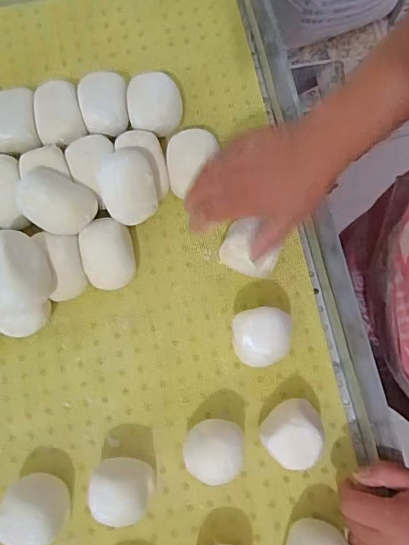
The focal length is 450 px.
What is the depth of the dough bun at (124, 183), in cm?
46.6
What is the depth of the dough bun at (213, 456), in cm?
45.0
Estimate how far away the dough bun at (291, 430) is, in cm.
44.7
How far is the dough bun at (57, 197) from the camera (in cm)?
46.0
